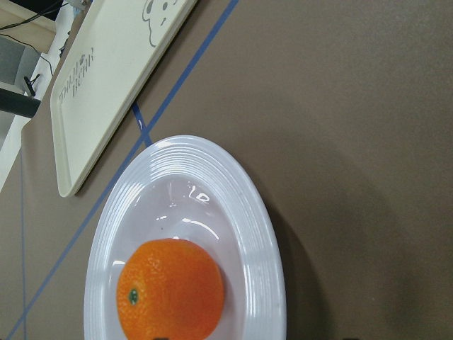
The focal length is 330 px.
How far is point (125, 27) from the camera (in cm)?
43.4
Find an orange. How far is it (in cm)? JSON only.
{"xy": [170, 285], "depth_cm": 18.8}
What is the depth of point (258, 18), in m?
0.254
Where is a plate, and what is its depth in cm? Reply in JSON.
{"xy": [185, 189], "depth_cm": 24.0}
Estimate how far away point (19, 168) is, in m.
0.718
